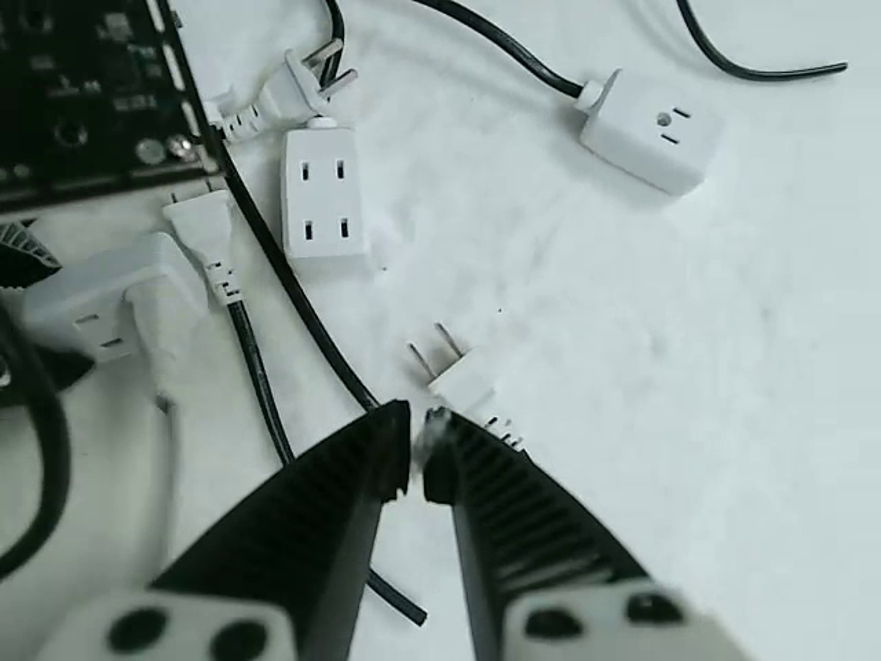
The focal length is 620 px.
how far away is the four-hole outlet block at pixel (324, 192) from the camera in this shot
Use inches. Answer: About 8.4 inches
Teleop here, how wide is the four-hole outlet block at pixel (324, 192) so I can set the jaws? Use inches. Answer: About 1.1 inches
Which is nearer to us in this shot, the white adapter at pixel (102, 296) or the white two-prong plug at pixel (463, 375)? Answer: The white adapter
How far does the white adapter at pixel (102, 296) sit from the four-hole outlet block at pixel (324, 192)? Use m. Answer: About 0.077 metres
